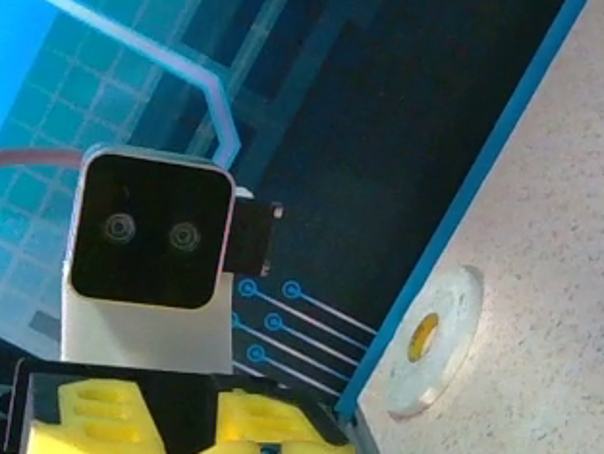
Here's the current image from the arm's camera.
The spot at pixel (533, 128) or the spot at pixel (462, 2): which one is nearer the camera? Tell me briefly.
The spot at pixel (533, 128) is the nearer one.

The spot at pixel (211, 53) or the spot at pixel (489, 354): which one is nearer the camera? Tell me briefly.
The spot at pixel (489, 354) is the nearer one.

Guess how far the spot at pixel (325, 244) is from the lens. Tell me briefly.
About 0.742 meters from the camera.

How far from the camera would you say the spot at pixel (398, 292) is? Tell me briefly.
Depth: 0.759 meters.

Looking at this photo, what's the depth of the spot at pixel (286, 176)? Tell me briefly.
I'd say 0.727 meters.

